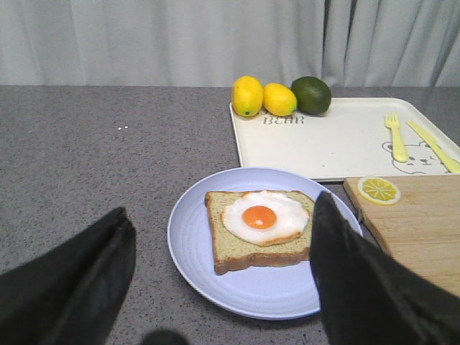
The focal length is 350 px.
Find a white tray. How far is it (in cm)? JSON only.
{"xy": [341, 144], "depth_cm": 62.3}
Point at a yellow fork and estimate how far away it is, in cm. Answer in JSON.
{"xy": [392, 120], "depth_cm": 68.5}
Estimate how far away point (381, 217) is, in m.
0.453
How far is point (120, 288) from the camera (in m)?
0.097
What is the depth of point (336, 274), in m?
0.095
